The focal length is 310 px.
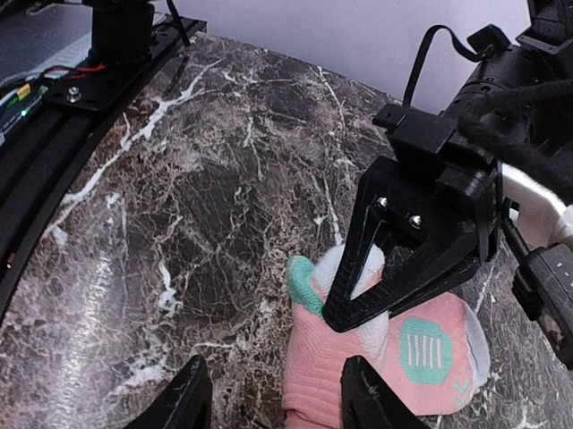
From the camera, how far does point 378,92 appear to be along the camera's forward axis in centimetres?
44.1

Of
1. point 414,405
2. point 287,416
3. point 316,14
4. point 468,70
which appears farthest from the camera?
point 468,70

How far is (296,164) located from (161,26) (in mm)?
301

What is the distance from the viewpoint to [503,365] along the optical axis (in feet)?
0.616

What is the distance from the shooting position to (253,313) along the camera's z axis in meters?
0.161

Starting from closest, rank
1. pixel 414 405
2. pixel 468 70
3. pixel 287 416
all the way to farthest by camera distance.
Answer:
1. pixel 287 416
2. pixel 414 405
3. pixel 468 70

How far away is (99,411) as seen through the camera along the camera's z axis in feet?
0.338

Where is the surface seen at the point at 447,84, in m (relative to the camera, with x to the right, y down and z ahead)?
(0.307, -0.237, 0.463)

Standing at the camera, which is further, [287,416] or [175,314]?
[175,314]

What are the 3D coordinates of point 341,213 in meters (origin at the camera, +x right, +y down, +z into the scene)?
(0.049, -0.001, 0.234)

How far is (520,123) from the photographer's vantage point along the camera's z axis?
12.2 cm

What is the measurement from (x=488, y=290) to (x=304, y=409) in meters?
0.222

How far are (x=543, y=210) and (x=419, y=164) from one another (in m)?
0.061

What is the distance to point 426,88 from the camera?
0.474 metres

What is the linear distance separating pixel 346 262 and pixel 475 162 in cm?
7.6

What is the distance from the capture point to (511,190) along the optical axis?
4.32 inches

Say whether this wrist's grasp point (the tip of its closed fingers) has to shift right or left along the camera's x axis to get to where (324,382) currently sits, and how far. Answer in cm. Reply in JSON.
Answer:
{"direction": "right", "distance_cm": 2.1}

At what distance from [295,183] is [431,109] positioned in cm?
42.1

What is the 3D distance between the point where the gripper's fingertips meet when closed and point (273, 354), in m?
0.061

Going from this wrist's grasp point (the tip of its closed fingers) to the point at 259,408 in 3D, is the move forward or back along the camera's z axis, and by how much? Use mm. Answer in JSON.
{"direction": "forward", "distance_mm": 36}

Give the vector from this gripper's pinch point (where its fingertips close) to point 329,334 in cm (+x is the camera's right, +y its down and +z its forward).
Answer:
(2.4, 0.5, 4.4)

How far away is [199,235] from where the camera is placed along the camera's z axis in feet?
0.594

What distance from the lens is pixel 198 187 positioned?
20.4 centimetres

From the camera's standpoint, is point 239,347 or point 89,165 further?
point 89,165

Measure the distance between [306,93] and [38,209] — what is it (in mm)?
304

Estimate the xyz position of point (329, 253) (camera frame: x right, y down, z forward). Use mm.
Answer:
(29, 22, 170)
